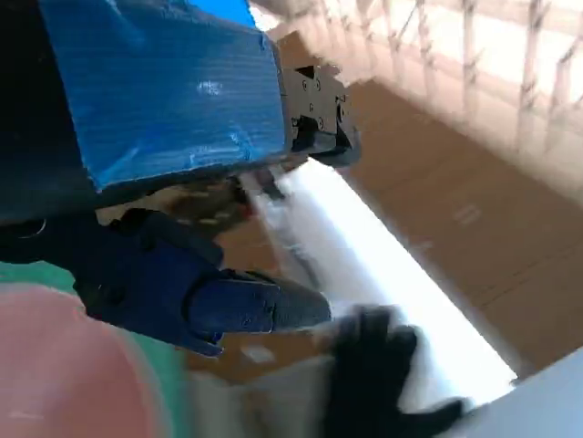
[request] How far into the scene is the point at (x=485, y=45), counting from the camera, in m? Format: JSON
[reply] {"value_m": 2.70}
[request] Is the point at (x=499, y=97) more in the foreground than the point at (x=548, y=60)? Format: JSON
[reply] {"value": false}
[request] In the actual world, the point at (x=516, y=61) is how far from the point at (x=499, y=97), in m? Format: JSON
[reply] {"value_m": 0.29}
[request] In this photo, does the point at (x=526, y=125) lie less than 4 m from the point the shot was taken from? Format: JSON
[reply] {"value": true}
[request] distance camera the point at (x=358, y=234)
(in m) Format: JSON
[reply] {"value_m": 2.55}
[request] What's the distance between the point at (x=548, y=60) and the point at (x=485, y=45), in m? Format: JSON
[reply] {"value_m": 0.51}
[request] Assess if the point at (x=516, y=61) is at a larger distance from the camera than the point at (x=361, y=72). Format: JSON
[reply] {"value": false}
[request] How far are the point at (x=358, y=234) and the point at (x=361, y=72) from each other, in m? Format: JSON
[reply] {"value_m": 2.01}
